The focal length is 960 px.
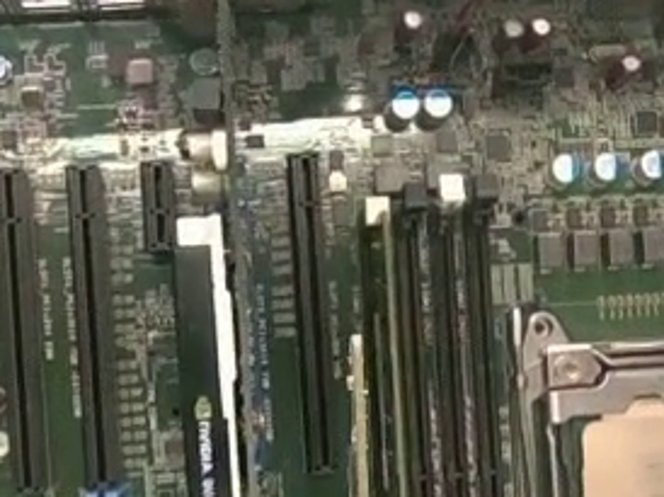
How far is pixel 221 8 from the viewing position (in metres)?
0.22

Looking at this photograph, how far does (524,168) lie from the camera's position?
0.29 metres

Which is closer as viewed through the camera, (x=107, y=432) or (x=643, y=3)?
(x=107, y=432)

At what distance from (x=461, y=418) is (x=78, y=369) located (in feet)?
0.36

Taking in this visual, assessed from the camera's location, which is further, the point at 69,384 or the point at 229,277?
the point at 69,384

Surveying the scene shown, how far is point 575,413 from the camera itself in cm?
27.3

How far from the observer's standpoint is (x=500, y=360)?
280 millimetres

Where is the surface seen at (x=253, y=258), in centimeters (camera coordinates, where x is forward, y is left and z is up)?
(27.7, 2.3, -0.3)

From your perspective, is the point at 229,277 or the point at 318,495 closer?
the point at 229,277

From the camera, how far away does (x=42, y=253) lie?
10.62 inches

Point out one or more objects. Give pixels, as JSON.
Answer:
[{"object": "ram", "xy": [359, 495]}]

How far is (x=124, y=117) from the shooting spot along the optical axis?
0.910ft

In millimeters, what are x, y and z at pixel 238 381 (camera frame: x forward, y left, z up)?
(205, 20, -29)

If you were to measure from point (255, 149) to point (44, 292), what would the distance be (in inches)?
2.84

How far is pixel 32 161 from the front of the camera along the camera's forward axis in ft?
0.90

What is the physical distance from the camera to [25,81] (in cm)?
27.6

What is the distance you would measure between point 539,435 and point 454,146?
3.43 inches

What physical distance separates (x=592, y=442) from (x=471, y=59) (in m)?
0.12
